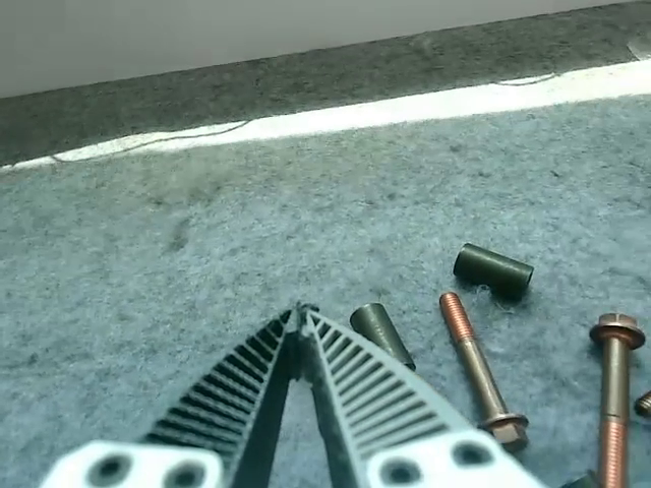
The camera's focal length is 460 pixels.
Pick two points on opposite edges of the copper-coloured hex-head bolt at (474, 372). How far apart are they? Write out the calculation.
Physical size: about 6.5 cm
Edge pixels: (443, 317), (518, 450)
Size in the image = sqrt((518 - 443)^2 + (450 - 317)^2) = 153 px
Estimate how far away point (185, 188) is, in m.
0.310
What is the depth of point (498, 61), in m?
0.376
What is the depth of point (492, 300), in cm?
22.6
